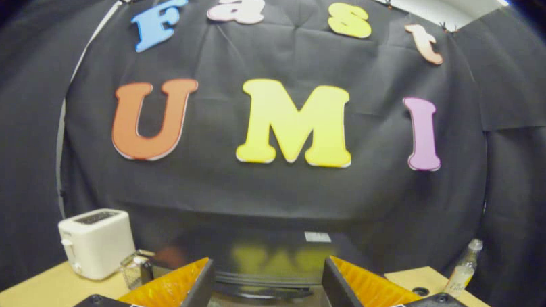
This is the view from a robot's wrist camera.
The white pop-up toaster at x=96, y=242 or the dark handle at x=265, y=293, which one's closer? dark handle
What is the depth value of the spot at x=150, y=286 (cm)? 8.5
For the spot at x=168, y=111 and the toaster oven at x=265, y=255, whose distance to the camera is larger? spot at x=168, y=111
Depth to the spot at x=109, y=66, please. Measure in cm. 61.3
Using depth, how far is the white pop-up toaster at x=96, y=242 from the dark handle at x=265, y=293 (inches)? 16.5
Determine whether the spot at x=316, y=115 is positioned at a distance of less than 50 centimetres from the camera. no
